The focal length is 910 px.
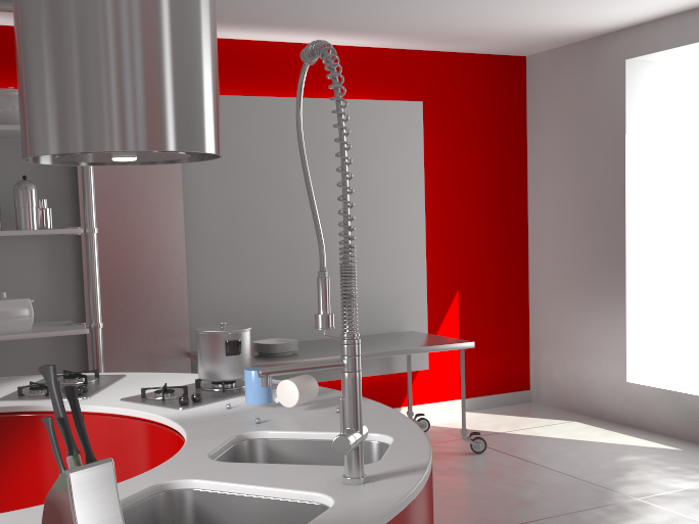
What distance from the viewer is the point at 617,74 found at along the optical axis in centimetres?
605

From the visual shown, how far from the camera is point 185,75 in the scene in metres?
2.79

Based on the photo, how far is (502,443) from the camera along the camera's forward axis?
18.6ft

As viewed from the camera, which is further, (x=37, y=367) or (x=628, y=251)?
(x=628, y=251)

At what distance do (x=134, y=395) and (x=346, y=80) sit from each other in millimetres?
3758

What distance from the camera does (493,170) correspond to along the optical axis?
675cm

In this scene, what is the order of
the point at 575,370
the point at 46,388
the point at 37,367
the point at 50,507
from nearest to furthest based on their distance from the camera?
the point at 50,507
the point at 46,388
the point at 37,367
the point at 575,370

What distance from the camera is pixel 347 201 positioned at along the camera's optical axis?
5.98ft

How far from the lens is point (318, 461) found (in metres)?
2.33

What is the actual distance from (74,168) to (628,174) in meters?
3.50

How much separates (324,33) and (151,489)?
4326 millimetres

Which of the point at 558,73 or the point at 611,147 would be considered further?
the point at 558,73

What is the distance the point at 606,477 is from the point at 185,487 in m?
3.52

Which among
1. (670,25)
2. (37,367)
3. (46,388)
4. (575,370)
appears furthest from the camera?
(575,370)

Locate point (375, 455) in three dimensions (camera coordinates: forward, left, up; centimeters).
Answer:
(229, -7, -49)

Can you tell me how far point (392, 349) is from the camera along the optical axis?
17.0 ft

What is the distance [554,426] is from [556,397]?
0.60 m

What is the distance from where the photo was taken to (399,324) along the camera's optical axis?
6.06 metres

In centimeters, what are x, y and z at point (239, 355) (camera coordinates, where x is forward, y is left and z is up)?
(292, 36, -31)

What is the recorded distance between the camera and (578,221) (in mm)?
6422

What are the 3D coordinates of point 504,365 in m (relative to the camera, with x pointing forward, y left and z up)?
(6.85, -1.17, -0.78)

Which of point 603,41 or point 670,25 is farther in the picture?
point 603,41

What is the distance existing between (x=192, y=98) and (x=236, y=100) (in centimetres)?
274
